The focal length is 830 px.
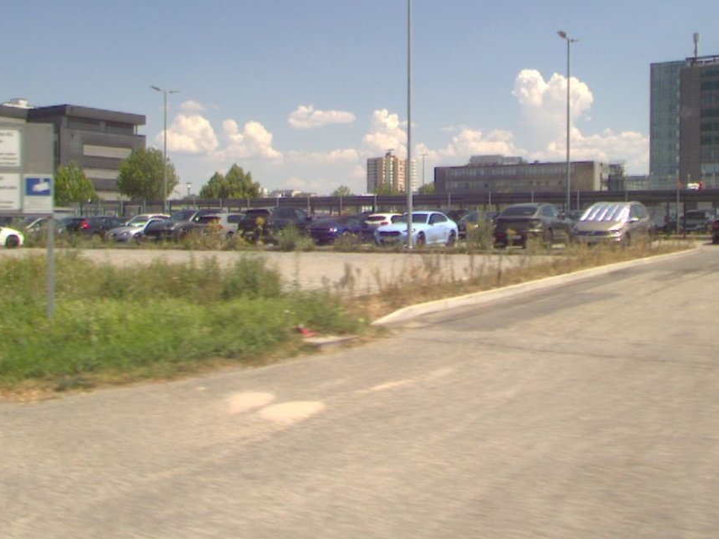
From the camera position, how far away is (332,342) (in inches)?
360

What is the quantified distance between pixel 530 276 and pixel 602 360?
26.9 ft

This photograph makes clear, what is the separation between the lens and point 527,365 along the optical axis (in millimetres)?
7997

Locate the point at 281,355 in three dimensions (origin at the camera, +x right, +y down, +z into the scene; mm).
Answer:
(-810, 853, 8663)

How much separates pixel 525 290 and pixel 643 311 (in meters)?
3.55

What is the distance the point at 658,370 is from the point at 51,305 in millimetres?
6495

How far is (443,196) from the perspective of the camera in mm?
47362

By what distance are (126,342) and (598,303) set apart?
7339 mm

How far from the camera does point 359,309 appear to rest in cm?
1016

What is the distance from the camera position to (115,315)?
9.19 meters

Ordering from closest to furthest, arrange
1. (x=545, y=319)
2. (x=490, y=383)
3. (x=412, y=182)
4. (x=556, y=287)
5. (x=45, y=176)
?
(x=490, y=383), (x=45, y=176), (x=545, y=319), (x=556, y=287), (x=412, y=182)

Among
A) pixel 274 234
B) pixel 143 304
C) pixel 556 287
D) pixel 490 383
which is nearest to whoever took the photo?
pixel 490 383

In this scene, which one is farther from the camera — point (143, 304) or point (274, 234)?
point (274, 234)

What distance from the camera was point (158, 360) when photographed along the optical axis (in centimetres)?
830

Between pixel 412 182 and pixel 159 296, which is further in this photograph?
pixel 412 182

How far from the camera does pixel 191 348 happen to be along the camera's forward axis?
28.0ft

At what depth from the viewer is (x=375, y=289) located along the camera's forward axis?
15.2m

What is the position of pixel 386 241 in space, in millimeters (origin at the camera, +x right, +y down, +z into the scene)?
(1043, -992, 30531)

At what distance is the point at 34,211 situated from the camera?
30.5ft

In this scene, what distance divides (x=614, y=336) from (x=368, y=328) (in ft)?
9.55

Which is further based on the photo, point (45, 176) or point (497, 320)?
point (497, 320)

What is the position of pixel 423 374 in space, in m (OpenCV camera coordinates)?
(0.60, 0.94, 7.72)

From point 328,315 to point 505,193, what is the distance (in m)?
36.7
